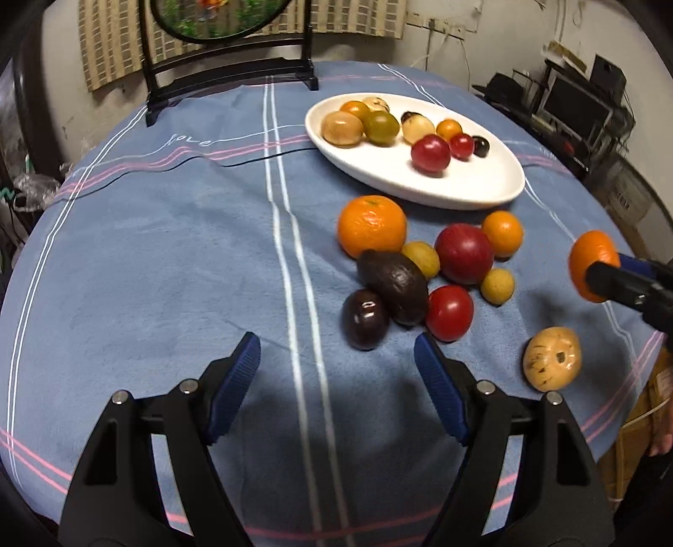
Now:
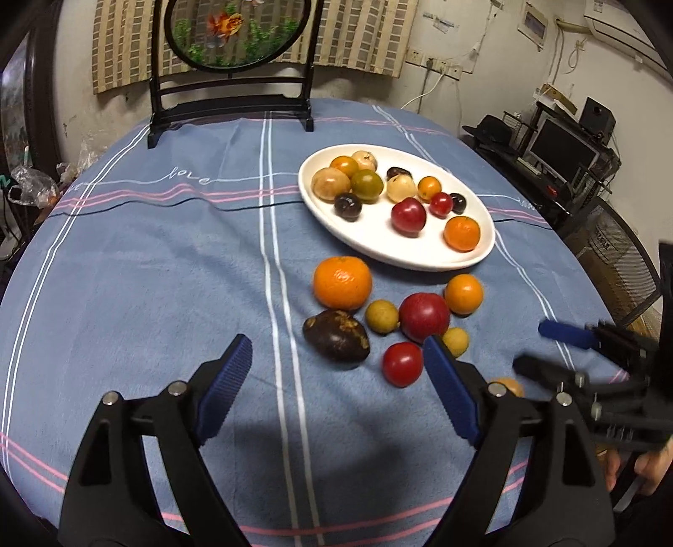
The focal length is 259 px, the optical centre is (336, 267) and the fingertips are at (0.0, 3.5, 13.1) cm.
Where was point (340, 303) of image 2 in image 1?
[372, 247]
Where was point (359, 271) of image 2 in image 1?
[390, 211]
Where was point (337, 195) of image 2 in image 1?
[349, 138]
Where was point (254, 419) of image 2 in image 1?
[265, 392]
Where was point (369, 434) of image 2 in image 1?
[406, 404]
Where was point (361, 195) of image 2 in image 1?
[376, 137]
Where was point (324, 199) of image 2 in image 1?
[335, 143]
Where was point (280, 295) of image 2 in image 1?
[292, 239]
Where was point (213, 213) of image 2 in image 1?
[216, 169]
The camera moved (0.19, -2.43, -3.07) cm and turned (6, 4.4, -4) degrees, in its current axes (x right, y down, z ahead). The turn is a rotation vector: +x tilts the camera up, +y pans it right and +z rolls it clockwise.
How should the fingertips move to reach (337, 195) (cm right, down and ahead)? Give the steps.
Match in image 1: (349, 138)
Lens distortion: too large to triangulate
Depth: about 27.4 cm
Right of the camera: about 0.1 cm
Down from the camera: about -7.9 cm
From the fingertips = (right, down, depth) - fingertips = (0.1, -7.9, 27.4) - (0.0, 3.5, 13.1) = (0.1, -11.4, 14.3) cm
Between the fingers? no
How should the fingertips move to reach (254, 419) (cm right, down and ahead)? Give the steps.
Match in image 1: (265, 392)
Lens distortion: too large to triangulate
Depth: about 14.0 cm
Right of the camera: about -5.3 cm
Down from the camera: about 9.8 cm
From the fingertips = (right, down, depth) - fingertips = (-5.3, 9.8, 14.0) - (0.0, 3.5, 13.1) = (-5.3, 6.3, 0.9) cm
Between the fingers? no
